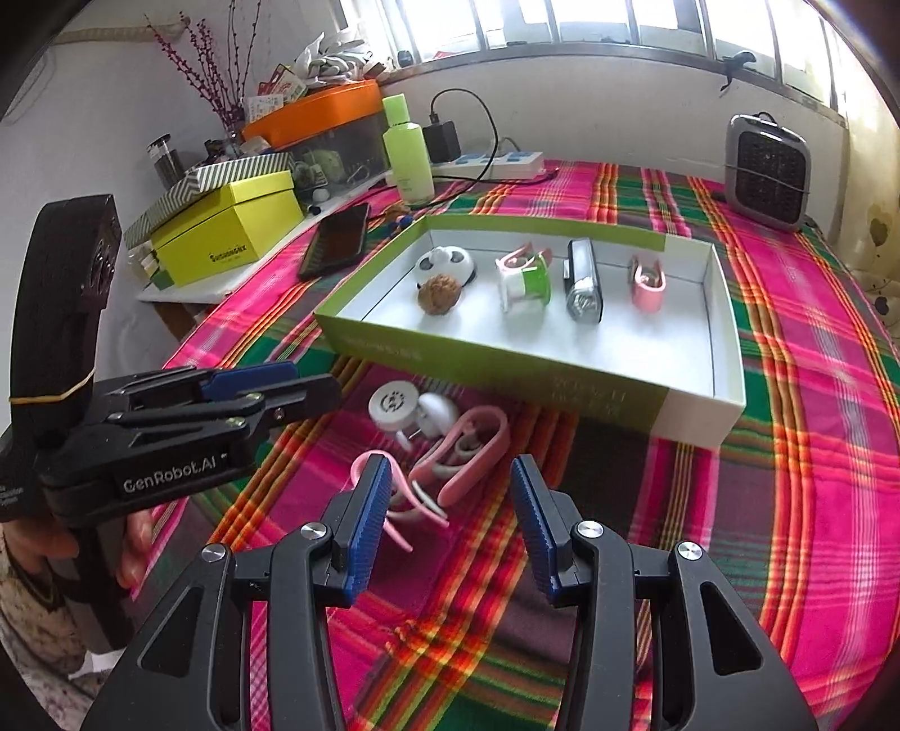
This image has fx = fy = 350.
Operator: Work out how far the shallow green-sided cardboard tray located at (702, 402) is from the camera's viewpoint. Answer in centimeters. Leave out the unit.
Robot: 11.1
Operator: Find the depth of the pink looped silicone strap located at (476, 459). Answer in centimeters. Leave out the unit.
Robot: 13.9
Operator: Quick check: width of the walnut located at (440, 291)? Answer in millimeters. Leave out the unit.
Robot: 29
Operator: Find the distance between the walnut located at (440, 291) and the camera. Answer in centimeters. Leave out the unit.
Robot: 21.9
